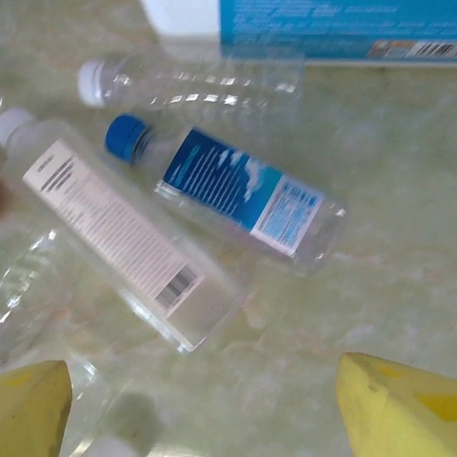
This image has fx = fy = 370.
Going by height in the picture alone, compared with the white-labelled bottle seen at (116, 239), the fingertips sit lower.
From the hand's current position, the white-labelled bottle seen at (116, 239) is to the left.
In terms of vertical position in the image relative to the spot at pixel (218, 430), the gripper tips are further up.
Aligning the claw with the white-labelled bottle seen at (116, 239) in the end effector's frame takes 0.049 m left and 0.026 m down.
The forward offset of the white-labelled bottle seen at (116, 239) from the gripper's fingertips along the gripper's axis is 0.128 m.
